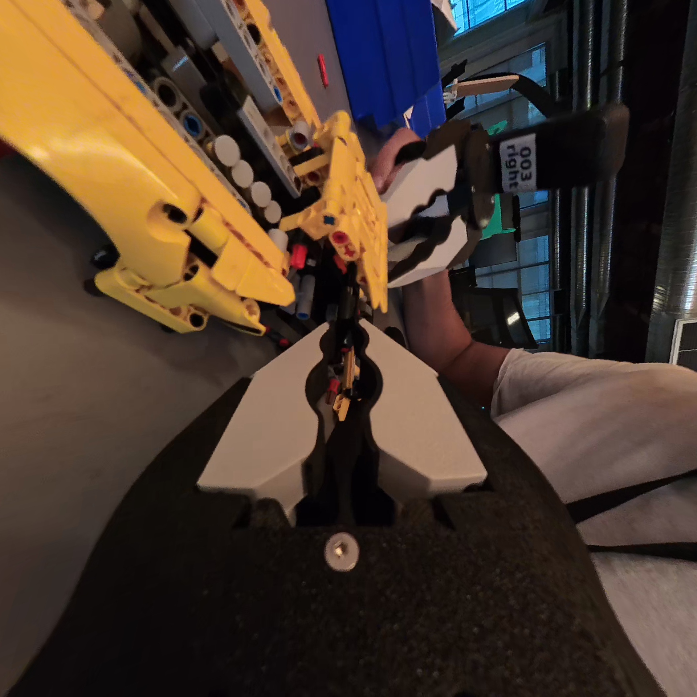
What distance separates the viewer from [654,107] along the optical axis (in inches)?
132.53

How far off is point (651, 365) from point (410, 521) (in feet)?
1.44

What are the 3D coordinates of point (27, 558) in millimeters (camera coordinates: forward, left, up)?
(69, 76, -50)

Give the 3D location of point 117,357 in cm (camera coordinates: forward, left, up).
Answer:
(9.2, 7.3, -0.3)

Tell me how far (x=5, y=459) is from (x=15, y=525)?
0.61 inches

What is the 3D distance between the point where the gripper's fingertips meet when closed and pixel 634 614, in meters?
0.26

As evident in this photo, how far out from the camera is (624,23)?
3.50 meters

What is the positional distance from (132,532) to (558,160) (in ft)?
0.96

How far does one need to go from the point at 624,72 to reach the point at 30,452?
20.152 feet

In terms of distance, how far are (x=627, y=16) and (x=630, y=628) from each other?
20.251 feet

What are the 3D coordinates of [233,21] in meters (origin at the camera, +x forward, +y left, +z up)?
(0.089, 0.035, 0.099)

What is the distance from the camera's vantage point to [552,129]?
0.20 m

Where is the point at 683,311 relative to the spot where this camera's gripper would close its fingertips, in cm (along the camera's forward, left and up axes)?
(262.3, -318.2, 33.9)

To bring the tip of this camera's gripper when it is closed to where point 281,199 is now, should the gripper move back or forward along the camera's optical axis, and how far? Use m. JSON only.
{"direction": "back", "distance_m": 0.039}

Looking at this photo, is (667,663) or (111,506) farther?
(667,663)

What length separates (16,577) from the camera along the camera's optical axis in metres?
0.07

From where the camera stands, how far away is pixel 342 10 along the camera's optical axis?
310 mm

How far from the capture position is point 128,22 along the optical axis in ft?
0.25

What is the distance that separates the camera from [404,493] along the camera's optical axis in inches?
2.73

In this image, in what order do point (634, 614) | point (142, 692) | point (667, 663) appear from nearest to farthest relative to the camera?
point (142, 692)
point (667, 663)
point (634, 614)

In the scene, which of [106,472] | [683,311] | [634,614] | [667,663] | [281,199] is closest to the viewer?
[106,472]

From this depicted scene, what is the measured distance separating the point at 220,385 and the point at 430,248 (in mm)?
160

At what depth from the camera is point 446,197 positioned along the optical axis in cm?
23.7

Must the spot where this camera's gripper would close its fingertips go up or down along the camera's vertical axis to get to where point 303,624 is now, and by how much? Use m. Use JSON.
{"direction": "down", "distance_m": 0.054}

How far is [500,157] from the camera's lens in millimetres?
240

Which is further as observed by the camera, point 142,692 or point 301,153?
point 301,153

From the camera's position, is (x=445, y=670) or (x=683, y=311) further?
(x=683, y=311)
